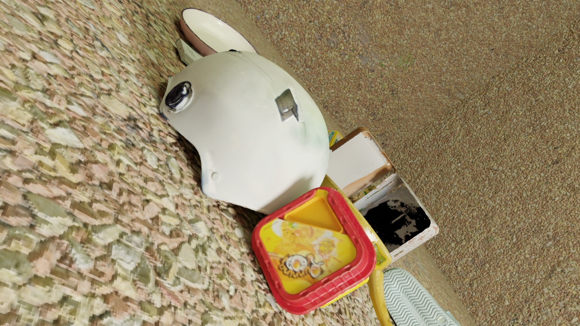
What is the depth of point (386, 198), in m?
0.752
